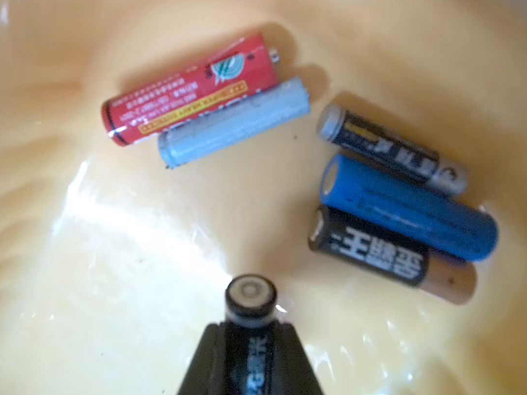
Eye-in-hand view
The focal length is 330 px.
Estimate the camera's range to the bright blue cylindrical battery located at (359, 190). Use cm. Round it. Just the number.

9

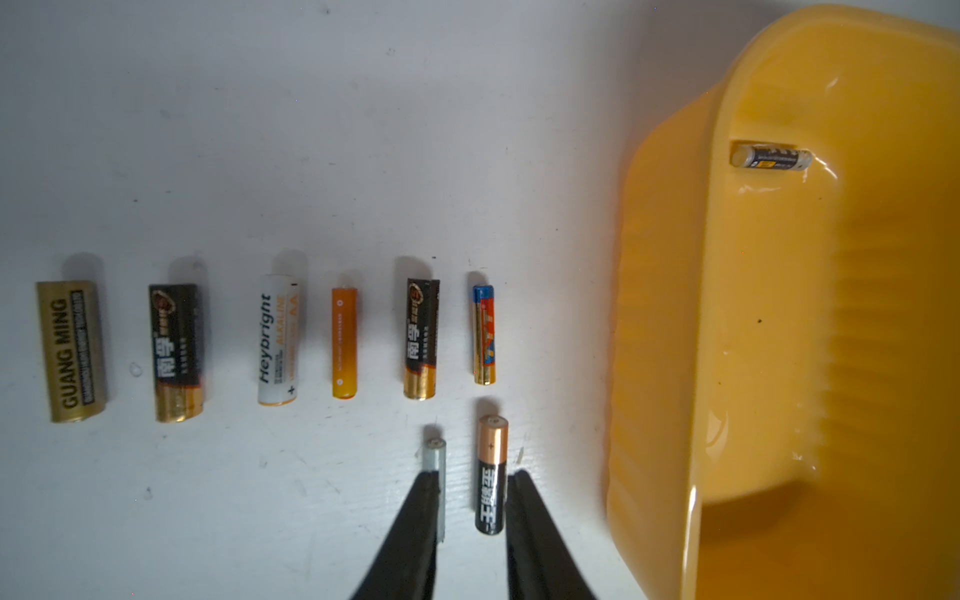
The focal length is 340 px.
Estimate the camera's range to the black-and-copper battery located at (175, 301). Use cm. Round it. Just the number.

12

